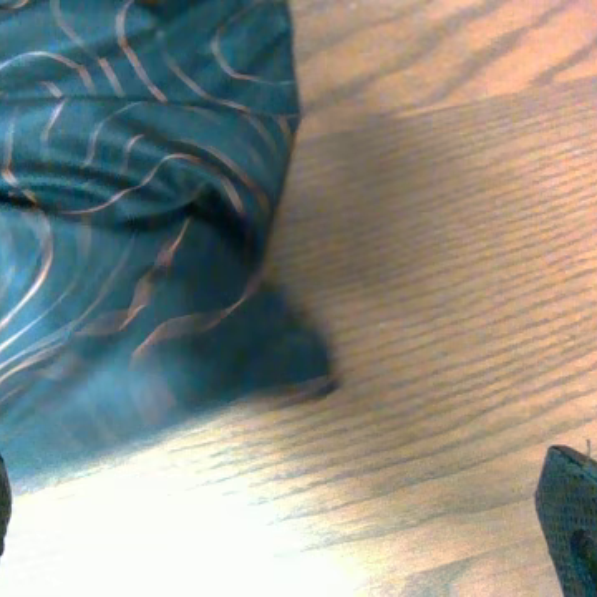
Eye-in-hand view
<question>Along the approach axis only, how far from the fingertips to the fabric at pixel x=17, y=155?</question>
<answer>Approximately 16.0 centimeters.</answer>
<question>State the up/down offset of the fabric at pixel x=17, y=155 from the gripper's pointing line in the gripper's own frame.</question>
<answer>That's 3.1 centimeters up, gripper frame.</answer>
<question>Find the left/right offset of the fabric at pixel x=17, y=155 relative to the tips of the gripper.</question>
<answer>10.8 centimeters left, more or less.</answer>
